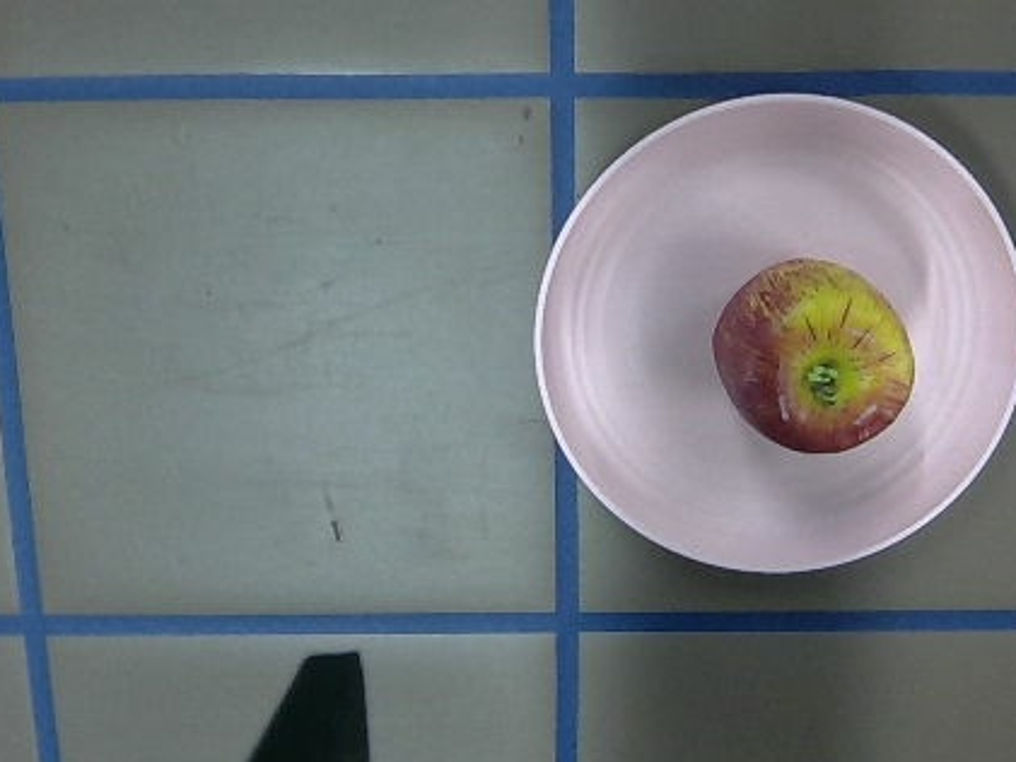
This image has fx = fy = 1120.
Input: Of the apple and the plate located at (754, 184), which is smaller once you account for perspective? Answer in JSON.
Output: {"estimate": "apple"}
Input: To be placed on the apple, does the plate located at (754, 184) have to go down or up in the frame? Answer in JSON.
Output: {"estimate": "down"}
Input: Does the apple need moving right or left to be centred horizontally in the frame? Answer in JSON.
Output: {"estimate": "left"}
